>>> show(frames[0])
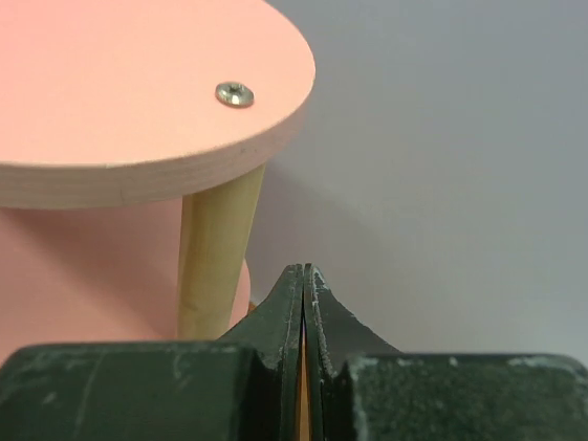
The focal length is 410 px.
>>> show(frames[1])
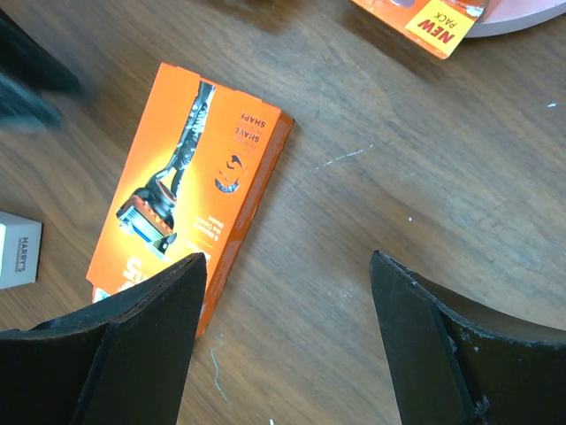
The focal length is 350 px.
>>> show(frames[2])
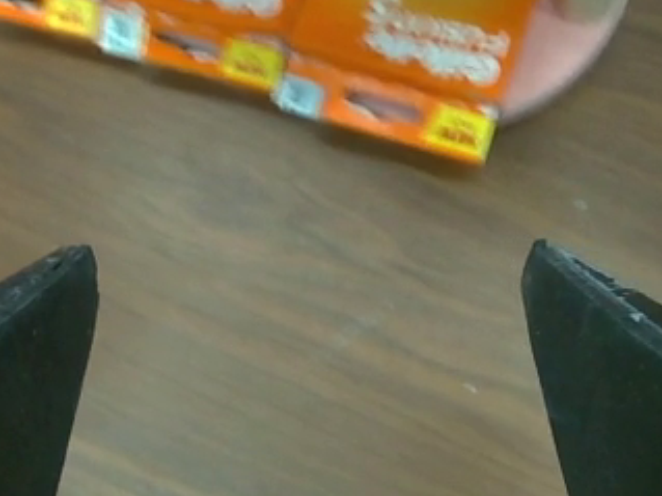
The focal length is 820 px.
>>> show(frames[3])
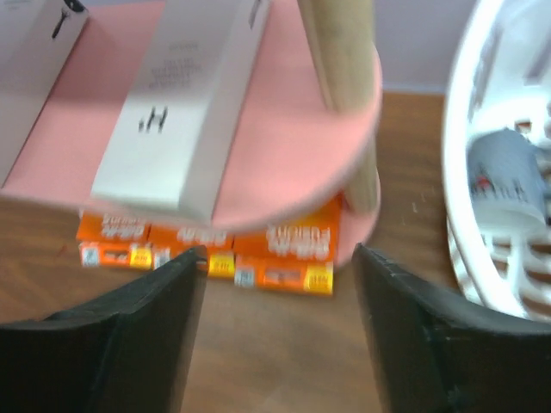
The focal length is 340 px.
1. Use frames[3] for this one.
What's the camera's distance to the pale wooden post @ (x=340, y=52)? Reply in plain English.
The estimated depth of the pale wooden post @ (x=340, y=52) from the camera is 14.6cm.
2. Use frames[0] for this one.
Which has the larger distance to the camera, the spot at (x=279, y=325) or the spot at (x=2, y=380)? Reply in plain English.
Of the spot at (x=279, y=325) and the spot at (x=2, y=380), the more distant from the viewpoint is the spot at (x=279, y=325).
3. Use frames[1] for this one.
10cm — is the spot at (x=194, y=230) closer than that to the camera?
no
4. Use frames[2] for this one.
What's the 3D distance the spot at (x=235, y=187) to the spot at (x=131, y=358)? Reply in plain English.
The distance from the spot at (x=235, y=187) to the spot at (x=131, y=358) is 9.7cm.
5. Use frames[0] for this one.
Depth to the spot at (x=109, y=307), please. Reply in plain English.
The z-distance from the camera to the spot at (x=109, y=307) is 25.4cm.
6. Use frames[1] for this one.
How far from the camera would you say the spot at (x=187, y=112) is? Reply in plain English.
The photo places the spot at (x=187, y=112) at a depth of 23.7cm.
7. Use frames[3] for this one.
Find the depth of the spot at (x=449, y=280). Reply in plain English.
The distance between the lens and the spot at (x=449, y=280) is 32.1cm.
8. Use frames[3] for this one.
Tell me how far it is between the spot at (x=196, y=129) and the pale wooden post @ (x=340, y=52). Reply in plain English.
Measured point to point, the spot at (x=196, y=129) and the pale wooden post @ (x=340, y=52) are 7.8cm apart.
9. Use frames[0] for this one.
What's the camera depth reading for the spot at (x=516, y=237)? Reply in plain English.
The z-distance from the camera to the spot at (x=516, y=237) is 29.9cm.
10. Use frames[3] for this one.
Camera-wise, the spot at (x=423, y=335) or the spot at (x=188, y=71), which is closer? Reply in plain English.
Of the spot at (x=423, y=335) and the spot at (x=188, y=71), the camera is closer to the spot at (x=423, y=335).
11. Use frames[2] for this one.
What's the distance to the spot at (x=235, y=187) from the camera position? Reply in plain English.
The distance from the camera to the spot at (x=235, y=187) is 41.0cm.
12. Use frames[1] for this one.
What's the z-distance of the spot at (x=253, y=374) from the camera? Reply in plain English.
The estimated depth of the spot at (x=253, y=374) from the camera is 25.4cm.
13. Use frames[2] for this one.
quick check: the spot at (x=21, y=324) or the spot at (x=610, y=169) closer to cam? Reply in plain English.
Depth-wise, of the spot at (x=21, y=324) and the spot at (x=610, y=169), the nearer is the spot at (x=21, y=324).
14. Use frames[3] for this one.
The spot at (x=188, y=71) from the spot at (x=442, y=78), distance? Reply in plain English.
The 3D distance between the spot at (x=188, y=71) and the spot at (x=442, y=78) comes to 30.7cm.
